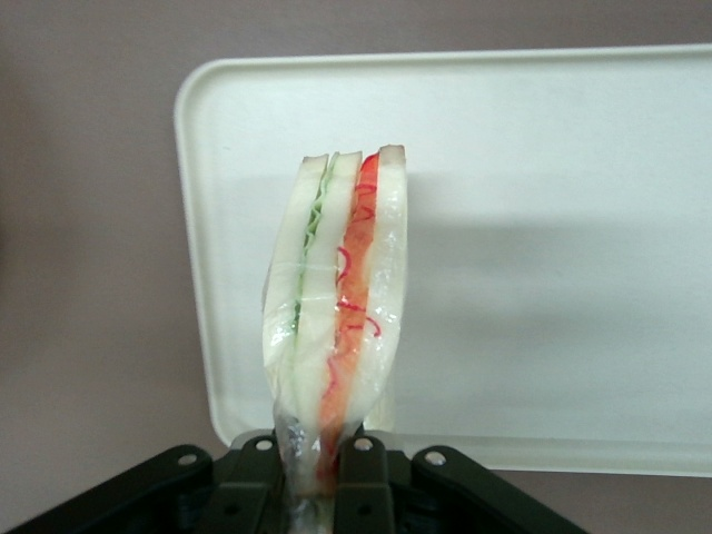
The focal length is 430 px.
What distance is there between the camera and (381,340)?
14.2 centimetres

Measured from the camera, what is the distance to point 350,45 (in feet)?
0.804

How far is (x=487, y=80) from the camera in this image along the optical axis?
0.798 ft

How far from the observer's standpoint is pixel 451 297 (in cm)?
27.9

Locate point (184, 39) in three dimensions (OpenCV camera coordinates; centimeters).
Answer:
(-10.3, -13.7, 25.1)

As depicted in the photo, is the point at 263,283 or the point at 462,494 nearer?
the point at 462,494

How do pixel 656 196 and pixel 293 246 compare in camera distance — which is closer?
pixel 293 246

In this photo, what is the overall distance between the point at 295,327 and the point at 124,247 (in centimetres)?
20.2

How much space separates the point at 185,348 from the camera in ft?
1.007

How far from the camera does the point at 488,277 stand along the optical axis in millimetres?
273

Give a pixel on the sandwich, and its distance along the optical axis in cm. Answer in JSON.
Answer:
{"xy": [334, 322], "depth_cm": 14.4}

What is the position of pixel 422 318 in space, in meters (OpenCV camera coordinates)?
(0.042, 0.030, 0.285)

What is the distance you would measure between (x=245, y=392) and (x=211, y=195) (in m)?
0.141

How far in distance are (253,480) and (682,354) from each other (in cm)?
29.4

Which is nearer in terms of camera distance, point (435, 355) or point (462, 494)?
point (462, 494)

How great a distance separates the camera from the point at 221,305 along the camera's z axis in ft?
0.962

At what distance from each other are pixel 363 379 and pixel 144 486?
0.216 ft

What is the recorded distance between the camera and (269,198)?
27.2 cm
